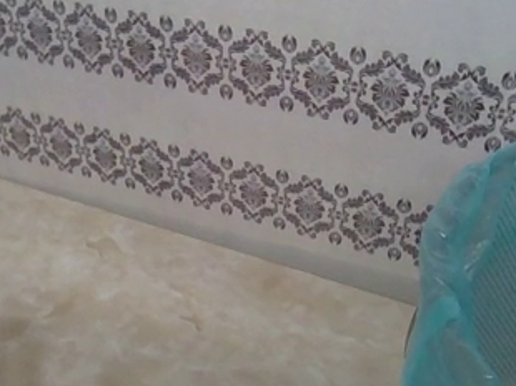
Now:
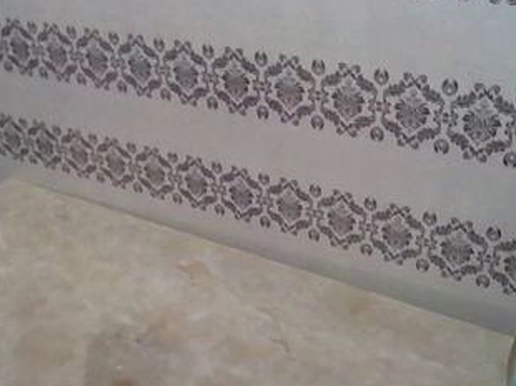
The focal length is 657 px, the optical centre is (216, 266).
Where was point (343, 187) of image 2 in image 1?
[255, 159]
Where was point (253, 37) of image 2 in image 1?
[157, 0]
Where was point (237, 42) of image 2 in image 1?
[140, 5]
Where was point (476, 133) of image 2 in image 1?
[385, 103]
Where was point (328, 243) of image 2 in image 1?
[241, 217]
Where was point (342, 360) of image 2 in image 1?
[254, 336]
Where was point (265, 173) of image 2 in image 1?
[175, 145]
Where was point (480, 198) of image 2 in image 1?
[390, 170]
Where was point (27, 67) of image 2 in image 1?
out of view
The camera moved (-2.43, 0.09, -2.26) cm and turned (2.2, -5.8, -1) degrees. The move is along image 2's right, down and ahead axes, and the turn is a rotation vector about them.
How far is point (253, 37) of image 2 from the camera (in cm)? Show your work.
Same point in image 1: (157, 0)
Lens distortion: small
Without the rotation = (157, 0) rotated by (-2.2, 5.8, 1) degrees = (228, 29)
Disparity in x = 228 − 253 = -25 px
Pixels from centre = 228 − 216 = 12 px
Depth = (focal length × move right − pixels from centre × move ahead) / disparity = (657 × (-2.43) − 12 × (-2.26)) / (-25) = (-1596.51 − (-27.12)) / (-25) = -1569.39 / (-25) = 62.8 cm
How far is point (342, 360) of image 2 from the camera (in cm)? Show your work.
Same point in image 1: (254, 336)
Lens distortion: small
Without the rotation = (254, 336) rotated by (-2.2, 5.8, 1) degrees = (320, 364)
Disparity in x = 320 − 342 = -22 px
Pixels from centre = 320 − 216 = 104 px
Depth = (focal length × move right − pixels from centre × move ahead) / disparity = (657 × (-2.43) − 104 × (-2.26)) / (-22) = (-1596.51 − (-235.04)) / (-22) = -1361.47 / (-22) = 61.9 cm
